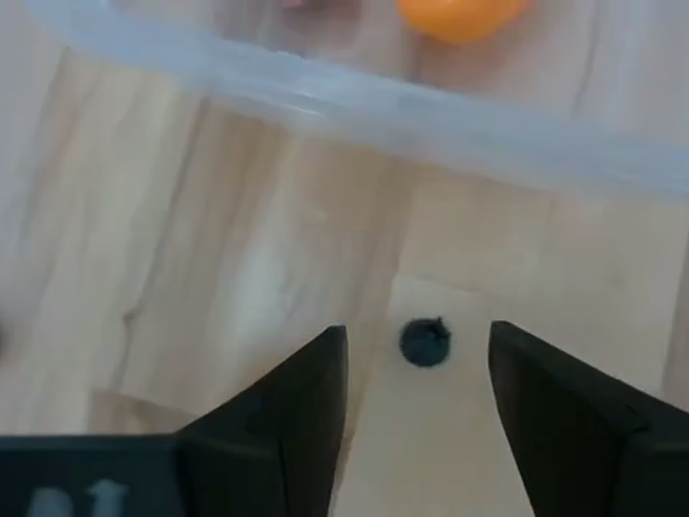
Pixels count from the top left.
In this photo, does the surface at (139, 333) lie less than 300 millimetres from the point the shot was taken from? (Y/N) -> Y
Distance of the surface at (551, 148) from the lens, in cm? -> roughly 14.7 centimetres
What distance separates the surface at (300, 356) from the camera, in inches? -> roughly 3.4 inches
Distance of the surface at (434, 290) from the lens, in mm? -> roughly 144 millimetres
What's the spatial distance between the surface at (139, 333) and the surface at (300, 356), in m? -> roughly 0.084 metres
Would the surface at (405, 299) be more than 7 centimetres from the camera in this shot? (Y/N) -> Y
